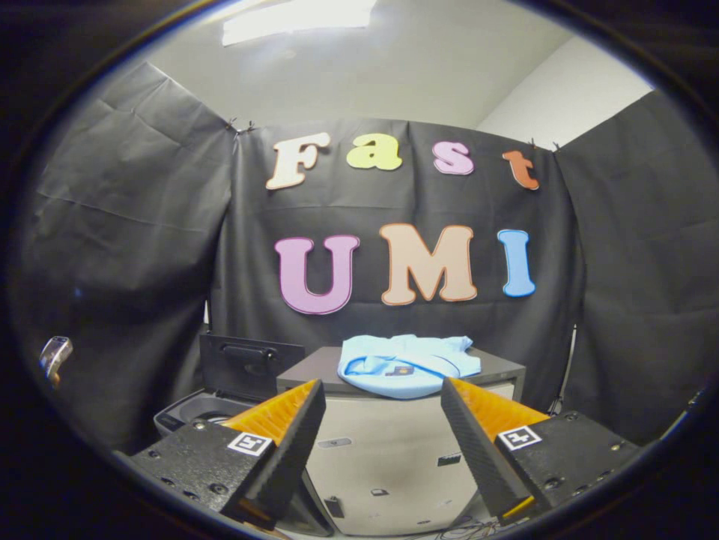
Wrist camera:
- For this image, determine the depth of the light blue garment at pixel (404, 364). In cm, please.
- Roughly 32.2 cm.
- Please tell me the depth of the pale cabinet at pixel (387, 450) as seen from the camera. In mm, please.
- I'd estimate 265 mm.
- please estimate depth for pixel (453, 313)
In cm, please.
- Its depth is about 74.7 cm.
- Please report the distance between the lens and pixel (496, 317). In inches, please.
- It's roughly 29.1 in from the lens.
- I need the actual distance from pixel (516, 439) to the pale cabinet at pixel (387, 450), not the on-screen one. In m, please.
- Best guess: 0.316 m.
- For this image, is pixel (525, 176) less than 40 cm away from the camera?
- No.
